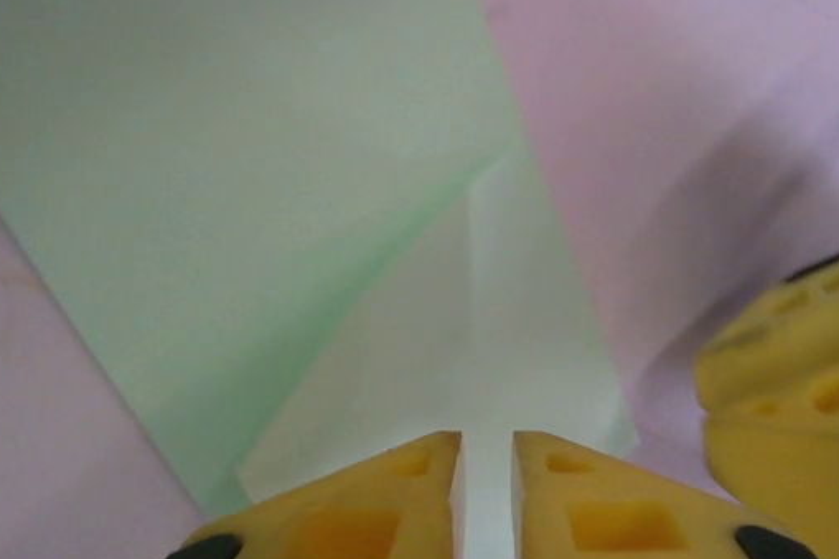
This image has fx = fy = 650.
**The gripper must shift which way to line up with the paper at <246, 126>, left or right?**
left

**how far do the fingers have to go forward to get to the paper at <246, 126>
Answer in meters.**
0.046

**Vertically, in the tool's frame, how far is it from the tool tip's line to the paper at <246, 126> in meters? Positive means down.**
-0.036

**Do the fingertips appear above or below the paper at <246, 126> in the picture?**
below

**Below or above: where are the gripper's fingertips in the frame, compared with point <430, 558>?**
above

